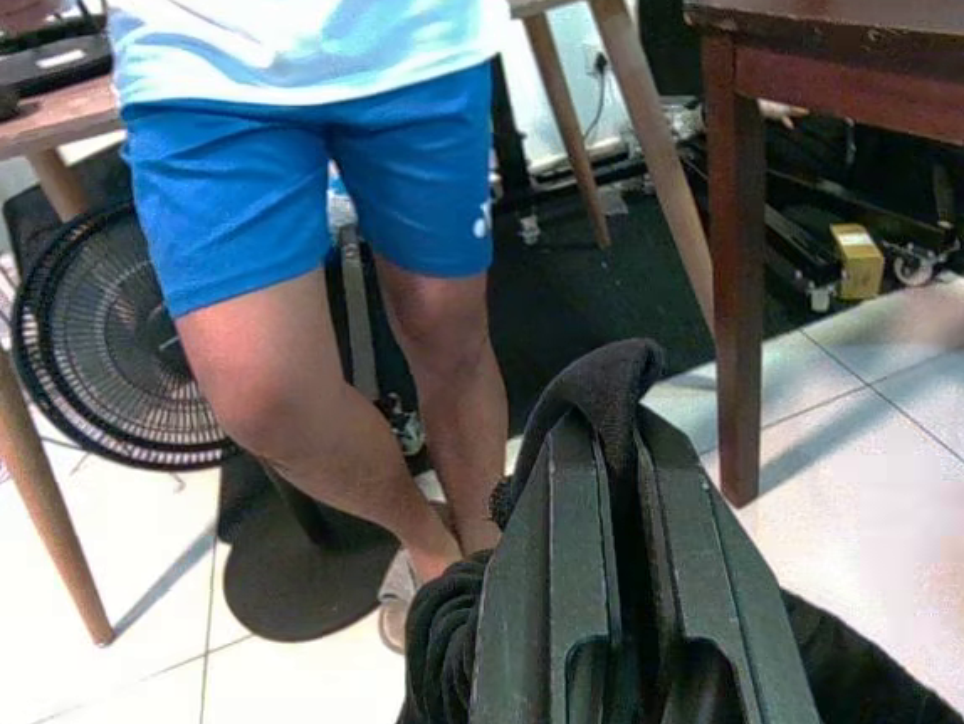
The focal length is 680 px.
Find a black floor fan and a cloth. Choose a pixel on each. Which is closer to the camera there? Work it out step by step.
Black floor fan: at (98, 355), depth ~ 75.3 cm
Cloth: at (229, 175), depth ~ 53.0 cm
Comparison: 53.0 < 75.3
Closer to the camera: cloth
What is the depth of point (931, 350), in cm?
116.0
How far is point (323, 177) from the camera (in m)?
0.599
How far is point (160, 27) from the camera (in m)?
0.506
